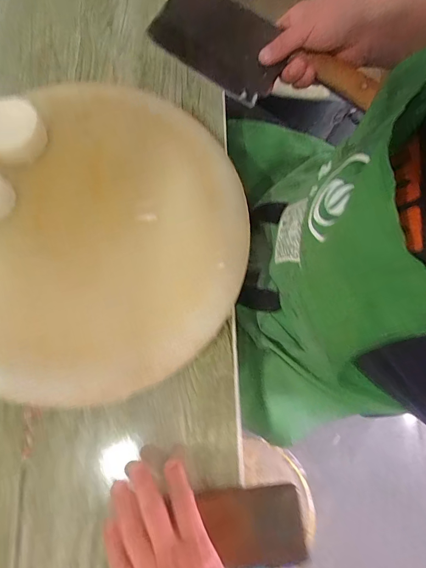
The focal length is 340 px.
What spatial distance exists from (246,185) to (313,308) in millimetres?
265

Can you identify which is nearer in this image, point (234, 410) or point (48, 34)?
point (234, 410)

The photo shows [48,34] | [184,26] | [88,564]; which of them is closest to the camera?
[88,564]

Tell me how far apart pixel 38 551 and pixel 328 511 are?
745mm

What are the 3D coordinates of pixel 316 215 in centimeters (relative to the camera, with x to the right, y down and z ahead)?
(9.2, -6.1, 31.1)

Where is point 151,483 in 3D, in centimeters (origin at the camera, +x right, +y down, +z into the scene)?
(-5.8, 18.8, 32.5)

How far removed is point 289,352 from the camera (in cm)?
46.3

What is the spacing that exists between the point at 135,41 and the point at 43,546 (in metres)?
0.66

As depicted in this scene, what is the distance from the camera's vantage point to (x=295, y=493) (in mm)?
378

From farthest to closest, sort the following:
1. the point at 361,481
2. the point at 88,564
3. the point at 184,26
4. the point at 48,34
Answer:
the point at 361,481, the point at 48,34, the point at 184,26, the point at 88,564

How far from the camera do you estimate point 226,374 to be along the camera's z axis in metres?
0.41

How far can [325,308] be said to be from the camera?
30.8 centimetres

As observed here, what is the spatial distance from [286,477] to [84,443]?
498mm

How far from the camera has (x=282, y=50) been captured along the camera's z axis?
0.37 metres

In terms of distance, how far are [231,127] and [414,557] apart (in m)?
1.06

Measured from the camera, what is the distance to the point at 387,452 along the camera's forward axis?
0.90 meters

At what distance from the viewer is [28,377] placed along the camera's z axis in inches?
13.74

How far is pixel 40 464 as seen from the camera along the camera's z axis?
36.7cm

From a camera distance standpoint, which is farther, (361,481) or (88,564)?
(361,481)

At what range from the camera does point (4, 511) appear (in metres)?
0.35

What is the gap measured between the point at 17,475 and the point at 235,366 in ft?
0.87

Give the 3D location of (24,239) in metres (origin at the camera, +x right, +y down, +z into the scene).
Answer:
(-0.219, -0.052, 0.387)

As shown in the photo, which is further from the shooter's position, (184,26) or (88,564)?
(184,26)
